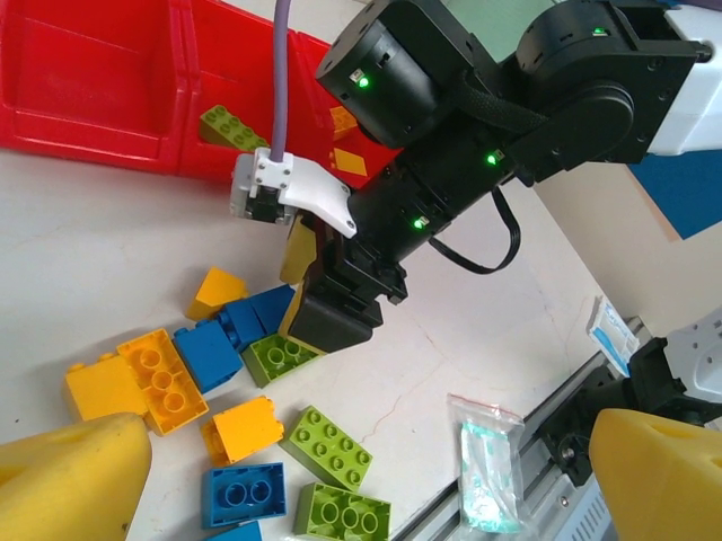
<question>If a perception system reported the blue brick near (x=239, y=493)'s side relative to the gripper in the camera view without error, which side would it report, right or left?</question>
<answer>left</answer>
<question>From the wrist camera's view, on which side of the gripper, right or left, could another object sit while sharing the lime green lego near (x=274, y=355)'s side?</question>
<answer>left</answer>
